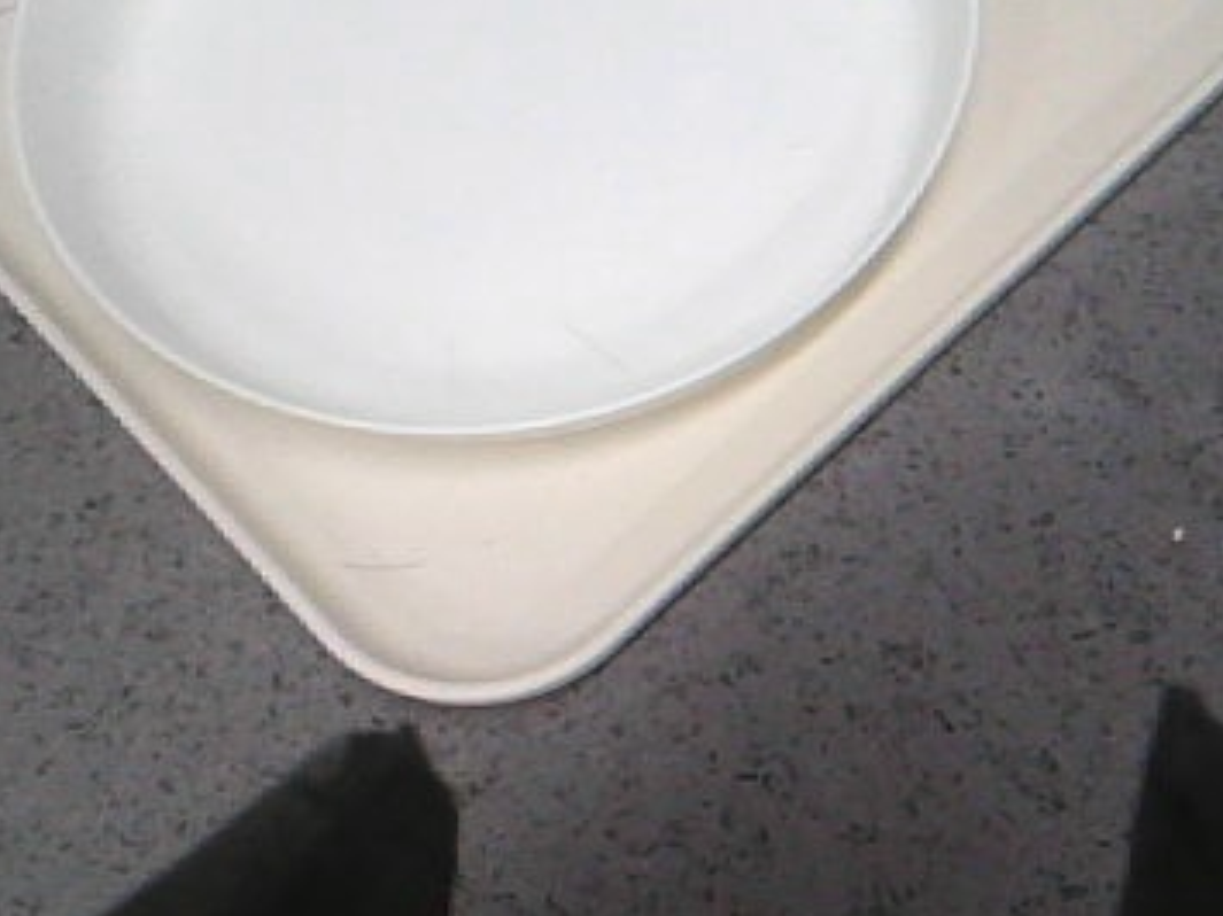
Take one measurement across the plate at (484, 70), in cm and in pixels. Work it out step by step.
Actual size ≈ 18.1 cm
Opposite edges: (15, 77), (966, 77)
Apparent size = 966 - 15 = 951 px
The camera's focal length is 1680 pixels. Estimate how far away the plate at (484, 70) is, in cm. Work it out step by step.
Distance from the camera = focal length * actual size / apparent size = 1680 * 18.1 / 951 = 32.0 cm
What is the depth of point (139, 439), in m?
0.30
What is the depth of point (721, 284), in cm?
31.4
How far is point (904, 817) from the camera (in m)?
0.27
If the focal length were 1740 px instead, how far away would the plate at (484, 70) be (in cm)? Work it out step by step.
Distance from the camera = focal length * actual size / apparent size = 1740 * 18.1 / 951 = 33.1 cm
